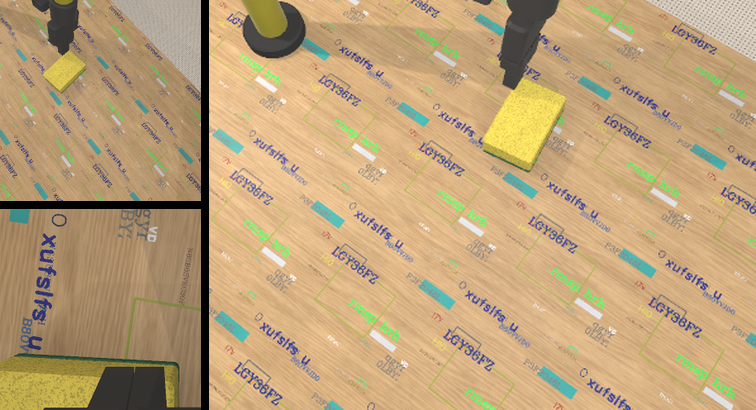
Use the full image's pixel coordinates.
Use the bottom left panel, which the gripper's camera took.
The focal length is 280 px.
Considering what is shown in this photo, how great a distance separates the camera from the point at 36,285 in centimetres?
20.5

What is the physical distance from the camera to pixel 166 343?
0.178 meters

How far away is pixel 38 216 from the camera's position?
0.198 m

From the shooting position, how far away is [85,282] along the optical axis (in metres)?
0.192

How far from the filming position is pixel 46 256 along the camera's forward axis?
20.0cm

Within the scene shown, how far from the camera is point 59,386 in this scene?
16.6cm
